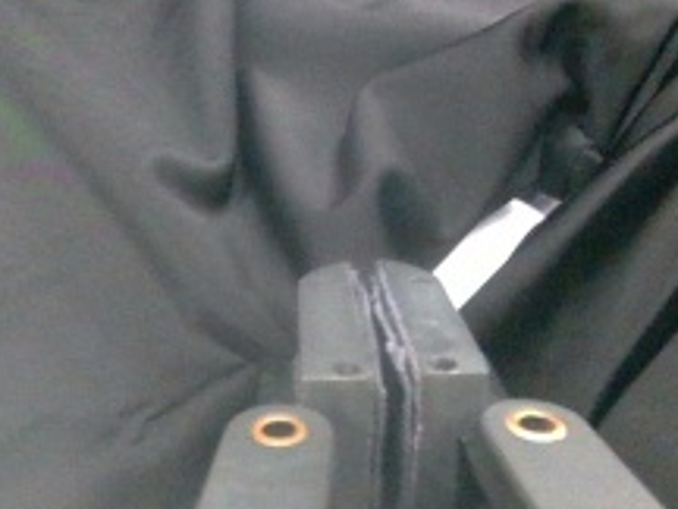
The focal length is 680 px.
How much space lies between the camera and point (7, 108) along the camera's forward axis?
0.503 feet

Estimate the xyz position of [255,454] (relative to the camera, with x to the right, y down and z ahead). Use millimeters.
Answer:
(-8, 19, 65)

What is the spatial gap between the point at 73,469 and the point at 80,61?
0.108 meters

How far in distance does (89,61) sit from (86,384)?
94mm

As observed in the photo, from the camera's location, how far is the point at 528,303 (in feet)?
0.330

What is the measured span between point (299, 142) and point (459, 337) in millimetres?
76

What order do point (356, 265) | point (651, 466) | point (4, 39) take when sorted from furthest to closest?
point (4, 39) > point (356, 265) > point (651, 466)

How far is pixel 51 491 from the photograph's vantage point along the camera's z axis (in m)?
0.093

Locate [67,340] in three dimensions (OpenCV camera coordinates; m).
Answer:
(-0.045, 0.014, 0.110)

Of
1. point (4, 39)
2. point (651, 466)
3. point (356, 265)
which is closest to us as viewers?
point (651, 466)

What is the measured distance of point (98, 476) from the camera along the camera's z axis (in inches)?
3.65

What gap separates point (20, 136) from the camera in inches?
5.76

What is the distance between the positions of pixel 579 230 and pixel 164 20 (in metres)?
0.121

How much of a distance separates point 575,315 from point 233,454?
5.9 cm

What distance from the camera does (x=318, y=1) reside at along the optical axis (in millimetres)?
178

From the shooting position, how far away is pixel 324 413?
0.077m

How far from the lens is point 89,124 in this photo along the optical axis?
15.0 cm

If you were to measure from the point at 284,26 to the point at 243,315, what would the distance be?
0.090 meters

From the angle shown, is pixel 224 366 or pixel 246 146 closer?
pixel 224 366

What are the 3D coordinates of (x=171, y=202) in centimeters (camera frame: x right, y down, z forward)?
(-3.3, -1.0, 13.1)

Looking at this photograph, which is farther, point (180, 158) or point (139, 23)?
point (139, 23)

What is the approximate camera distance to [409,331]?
85 mm
